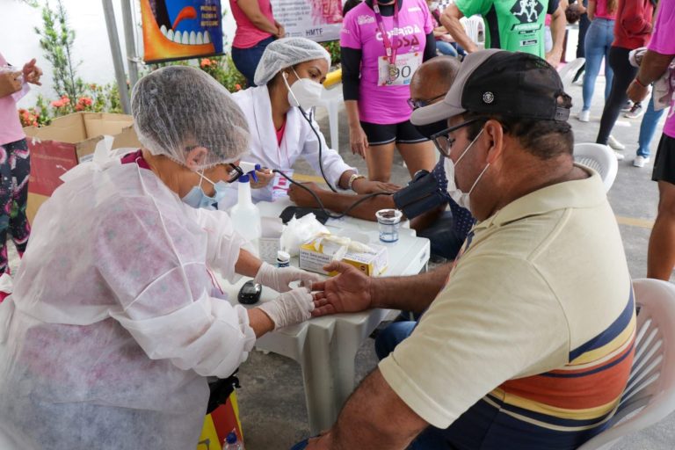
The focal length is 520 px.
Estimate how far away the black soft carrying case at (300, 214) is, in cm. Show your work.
Endpoints: (279, 215), (329, 216)
True size: about 19.3 cm
Size in the image = sqrt((329 - 279)^2 + (216 - 215)^2) = 50 px
Depth = focal length * true size / size in the image = 520 * 19.3 / 50 = 200.7 cm
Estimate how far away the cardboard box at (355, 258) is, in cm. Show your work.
Endpoints: (298, 255), (387, 262)
True size: about 27.3 cm
Size in the image = sqrt((387 - 298)^2 + (262 - 255)^2) = 89 px
Depth = focal length * true size / size in the image = 520 * 27.3 / 89 = 159.5 cm
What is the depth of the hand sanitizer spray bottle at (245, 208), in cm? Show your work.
Endpoints: (249, 162), (254, 254)
True size: about 31.6 cm
Size in the image = sqrt((254 - 249)^2 + (254 - 162)^2) = 92 px
Depth = focal length * true size / size in the image = 520 * 31.6 / 92 = 178.6 cm
